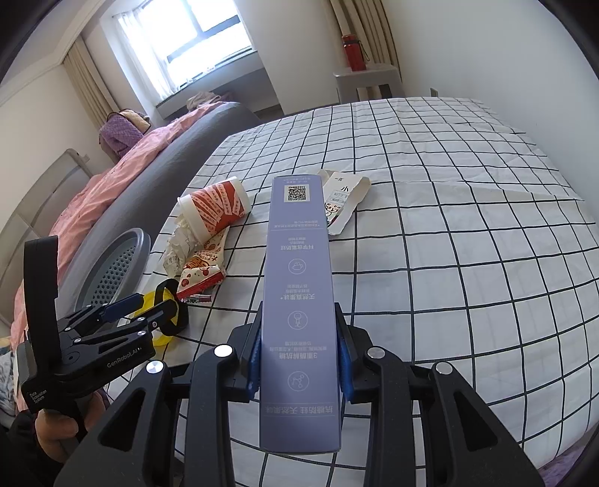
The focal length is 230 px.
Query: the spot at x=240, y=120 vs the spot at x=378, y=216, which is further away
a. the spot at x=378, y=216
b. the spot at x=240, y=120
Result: b
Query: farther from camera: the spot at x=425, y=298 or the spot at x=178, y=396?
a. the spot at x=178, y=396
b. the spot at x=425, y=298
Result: b
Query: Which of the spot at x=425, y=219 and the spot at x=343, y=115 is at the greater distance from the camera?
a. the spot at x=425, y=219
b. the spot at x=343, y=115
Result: b
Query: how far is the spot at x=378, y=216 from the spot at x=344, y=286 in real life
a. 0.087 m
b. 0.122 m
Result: a
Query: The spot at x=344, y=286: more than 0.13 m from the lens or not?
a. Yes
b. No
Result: a
